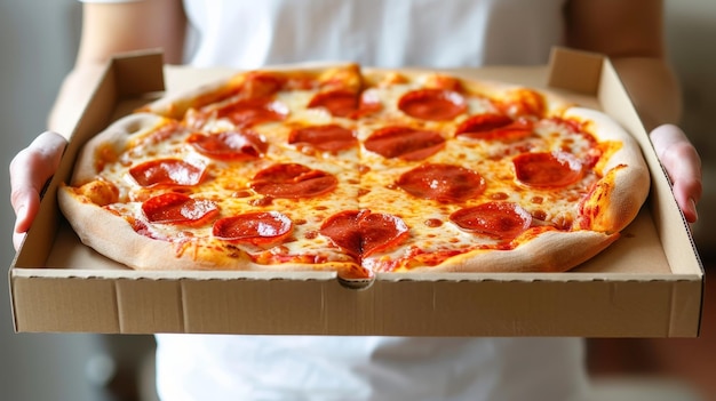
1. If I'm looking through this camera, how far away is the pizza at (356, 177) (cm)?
About 89.4 centimeters.
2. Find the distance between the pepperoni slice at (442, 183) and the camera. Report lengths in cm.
I'd estimate 87.5 centimeters.
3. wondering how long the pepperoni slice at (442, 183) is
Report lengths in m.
I'd put the pepperoni slice at (442, 183) at 0.049 meters.
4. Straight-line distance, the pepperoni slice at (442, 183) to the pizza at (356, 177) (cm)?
Estimated: 5.2 centimeters.
